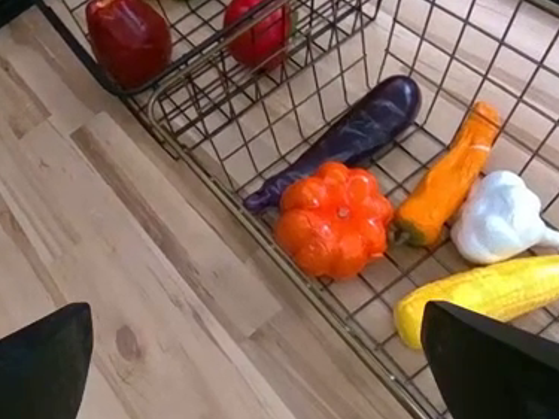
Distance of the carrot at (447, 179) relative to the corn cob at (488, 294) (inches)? 3.4 in
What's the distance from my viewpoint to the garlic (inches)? 12.1 in
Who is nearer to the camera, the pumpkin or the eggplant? the pumpkin
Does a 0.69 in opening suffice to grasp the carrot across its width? no
